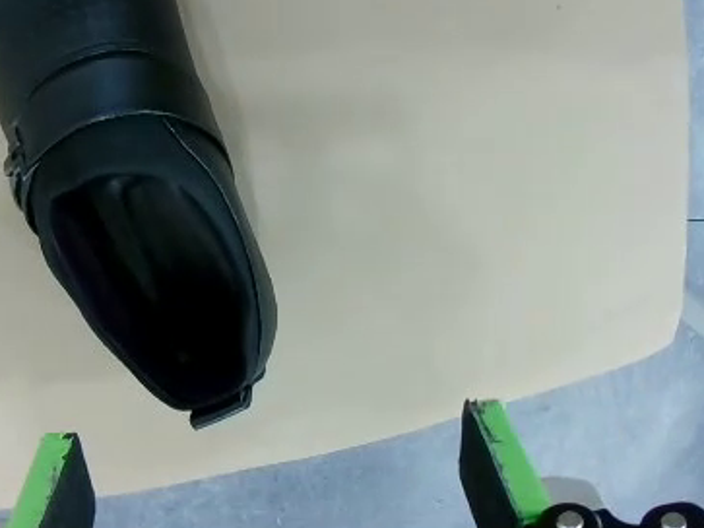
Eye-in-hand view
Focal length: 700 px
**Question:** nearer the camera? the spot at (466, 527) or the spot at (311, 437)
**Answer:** spot at (311, 437)

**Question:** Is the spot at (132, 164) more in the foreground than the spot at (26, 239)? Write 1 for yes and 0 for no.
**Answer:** 1

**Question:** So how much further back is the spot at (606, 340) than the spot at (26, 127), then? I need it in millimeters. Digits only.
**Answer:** 194

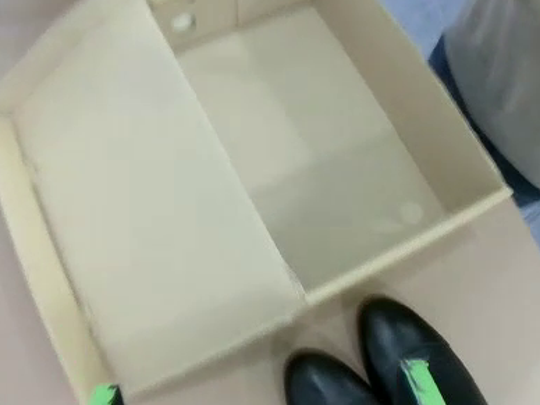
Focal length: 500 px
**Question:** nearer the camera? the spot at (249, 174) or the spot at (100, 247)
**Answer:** spot at (100, 247)

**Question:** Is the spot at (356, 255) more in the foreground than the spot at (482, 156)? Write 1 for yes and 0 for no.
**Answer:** 0

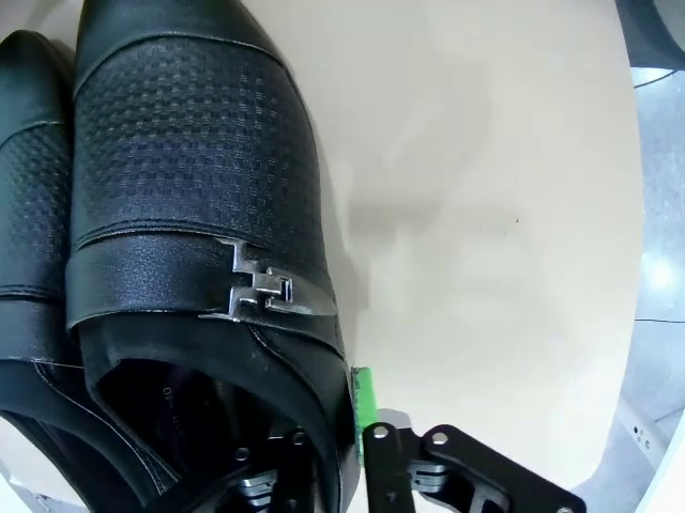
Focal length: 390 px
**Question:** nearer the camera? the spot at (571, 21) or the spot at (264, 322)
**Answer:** spot at (264, 322)

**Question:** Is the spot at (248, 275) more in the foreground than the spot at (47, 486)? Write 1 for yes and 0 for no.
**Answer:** 1

